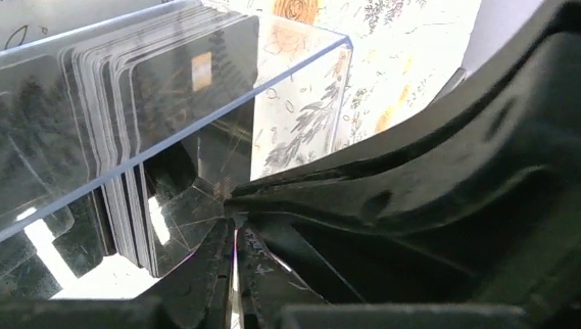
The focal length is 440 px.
**Question:** How far away does the spot at pixel (x=388, y=8) sit from the point where this was shot in metres? Answer in JSON.
**Answer:** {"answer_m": 0.315}

**Question:** how much further back is the spot at pixel (x=430, y=41) compared to the spot at pixel (x=488, y=272)
Give it in metres. Answer in JSON.
**Answer:** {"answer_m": 0.361}

**Question:** How far is the spot at pixel (x=430, y=41) located from the spot at pixel (x=388, y=8) in metres? Answer in JSON.
**Answer:** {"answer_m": 0.137}

**Question:** I need the actual distance from the spot at pixel (x=497, y=282) to the spot at pixel (x=372, y=193), not the on-screen one. Give it in metres. Answer in JSON.
**Answer:** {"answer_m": 0.031}

